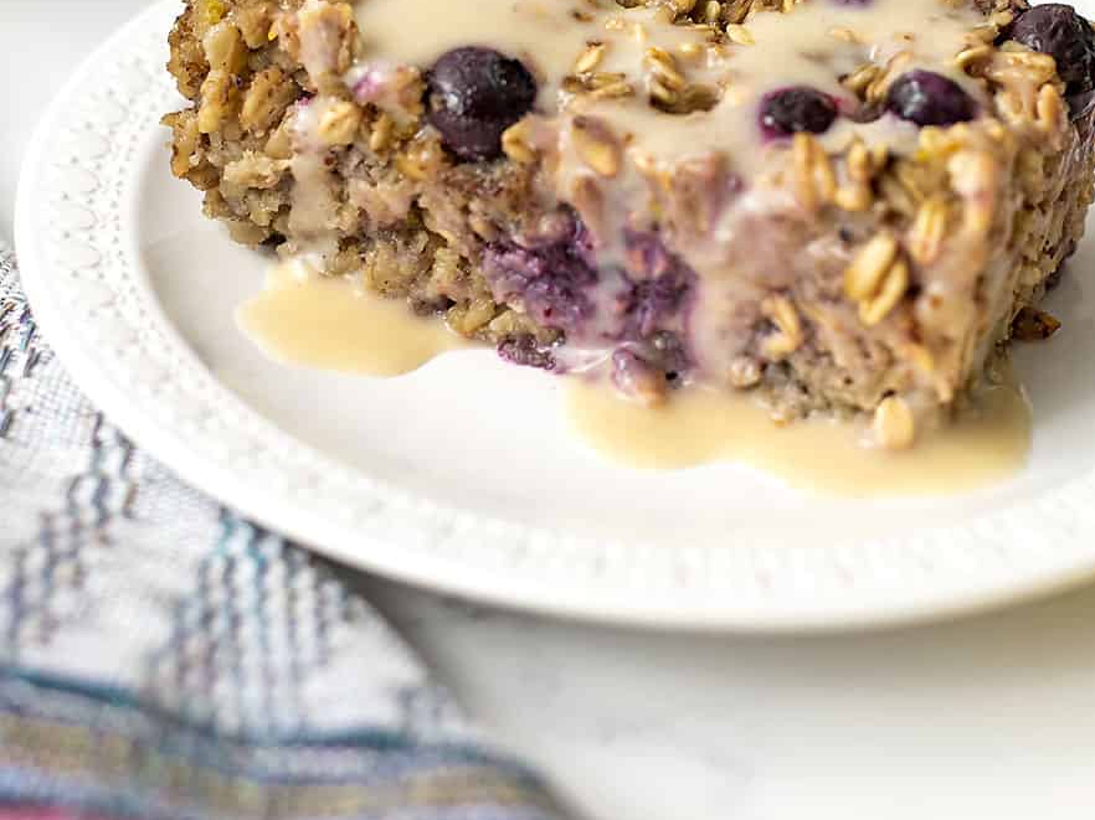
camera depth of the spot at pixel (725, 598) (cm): 34
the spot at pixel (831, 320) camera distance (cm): 37
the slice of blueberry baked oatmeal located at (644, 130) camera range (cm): 38
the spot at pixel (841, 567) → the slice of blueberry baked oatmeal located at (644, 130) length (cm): 6
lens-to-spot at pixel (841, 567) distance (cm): 35
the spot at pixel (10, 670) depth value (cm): 34
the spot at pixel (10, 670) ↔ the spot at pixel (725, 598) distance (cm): 7
